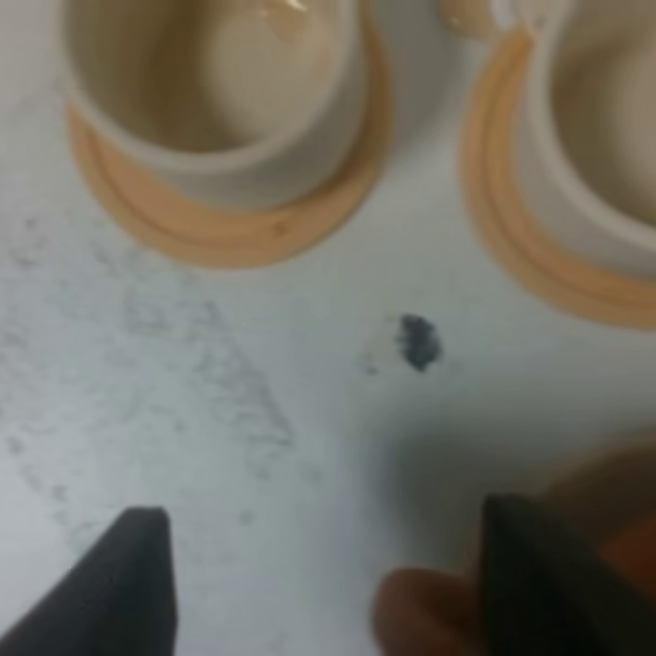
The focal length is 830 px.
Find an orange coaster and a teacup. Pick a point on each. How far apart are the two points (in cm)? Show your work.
Orange coaster: at (597, 294), depth ≈ 17.3 cm
Teacup: at (237, 99), depth ≈ 18.3 cm
Offset across the image ≈ 8.7 cm
Depth offset = 18.3 - 17.3 = 1.0 cm
Total distance = sqrt(offset across the image^2 + depth offset^2) = sqrt(8.7^2 + 1.0^2) = 8.8 cm
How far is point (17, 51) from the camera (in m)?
0.196
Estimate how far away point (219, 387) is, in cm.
18.6
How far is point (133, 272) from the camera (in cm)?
19.0
